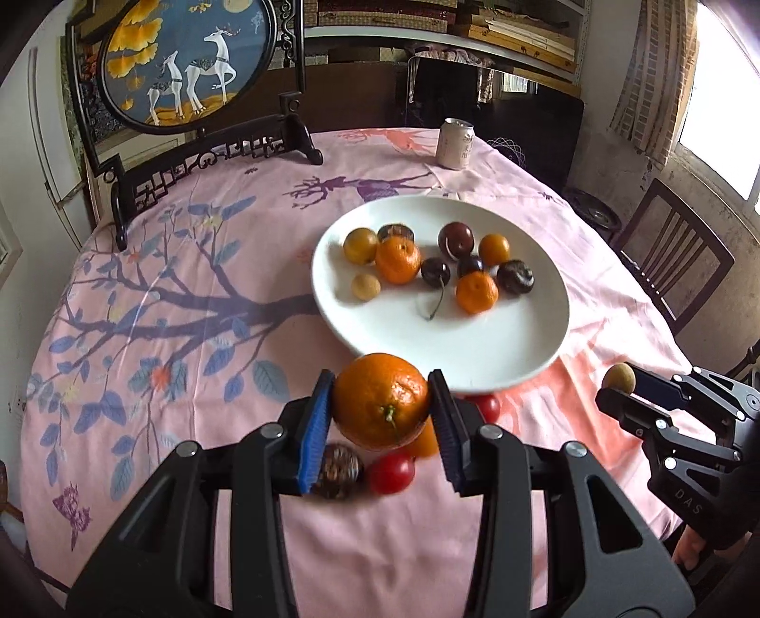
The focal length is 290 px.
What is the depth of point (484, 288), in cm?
24.7
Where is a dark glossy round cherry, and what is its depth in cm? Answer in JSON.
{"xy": [455, 236], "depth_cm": 29.0}
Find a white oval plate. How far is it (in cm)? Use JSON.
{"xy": [497, 348], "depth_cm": 24.1}
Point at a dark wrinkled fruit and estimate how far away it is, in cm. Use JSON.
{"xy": [513, 277], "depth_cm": 27.1}
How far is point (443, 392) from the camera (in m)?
0.098
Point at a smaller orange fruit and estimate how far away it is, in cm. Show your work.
Pixel: (476, 288)
Edges: (467, 275), (485, 310)
Size in pixels = sqrt((485 - 467)^2 + (310 - 275)^2) = 39 px
Physical size: about 3.6 cm
Distance = focal length * physical size / size in pixels = 290 * 3.6 / 39 = 26.8 cm
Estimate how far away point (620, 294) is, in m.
0.294
